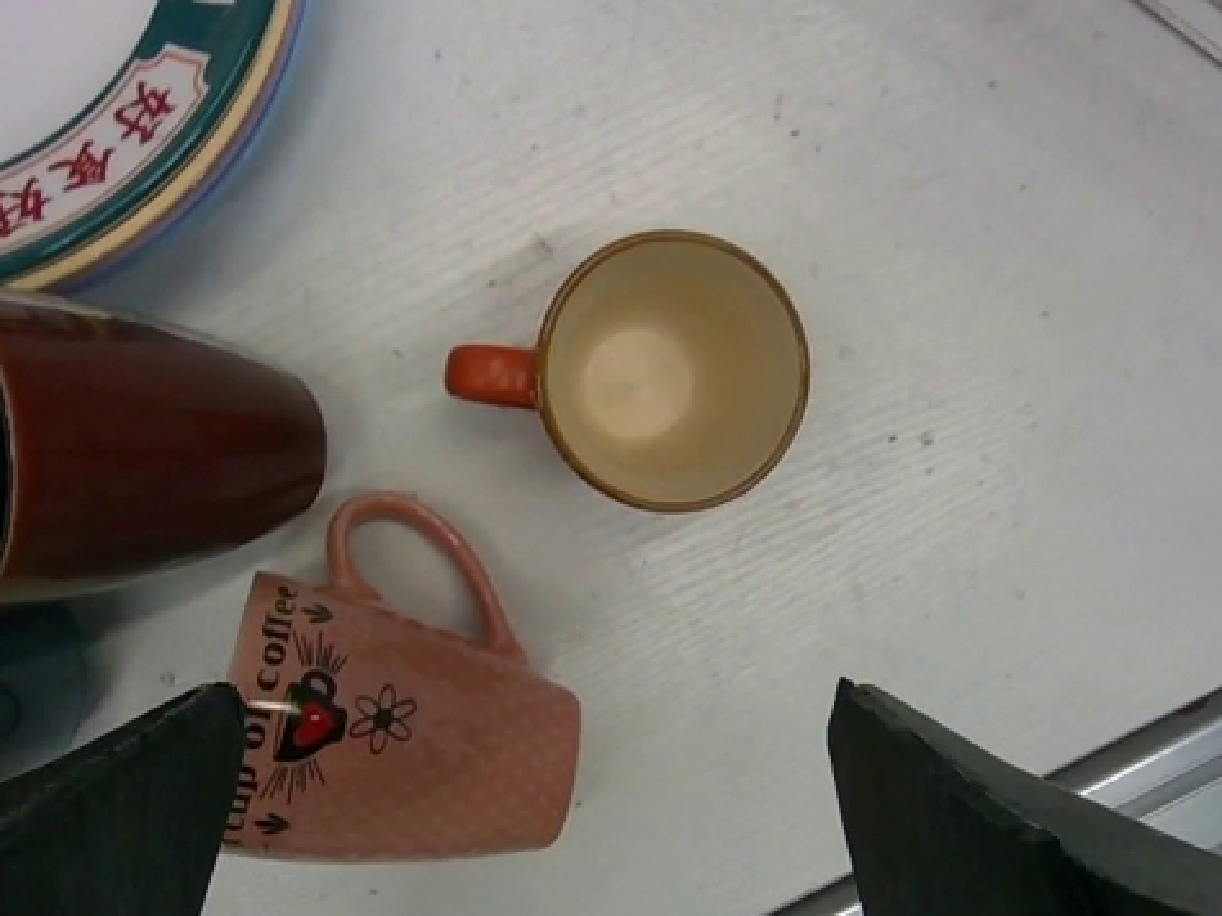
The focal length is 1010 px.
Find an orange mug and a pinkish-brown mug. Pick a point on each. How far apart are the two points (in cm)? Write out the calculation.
Orange mug: at (665, 376), depth ≈ 27.9 cm
Pinkish-brown mug: at (402, 737), depth ≈ 22.9 cm
Offset in the image plane ≈ 11.3 cm
Depth offset = 27.9 - 22.9 = 5.0 cm
Total distance = sqrt(offset in the image plane^2 + depth offset^2) = sqrt(11.3^2 + 5.0^2) = 12.4 cm
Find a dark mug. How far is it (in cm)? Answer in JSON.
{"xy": [55, 448], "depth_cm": 18.2}
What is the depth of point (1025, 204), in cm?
28.7
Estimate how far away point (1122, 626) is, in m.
0.31
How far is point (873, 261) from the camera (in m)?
0.29
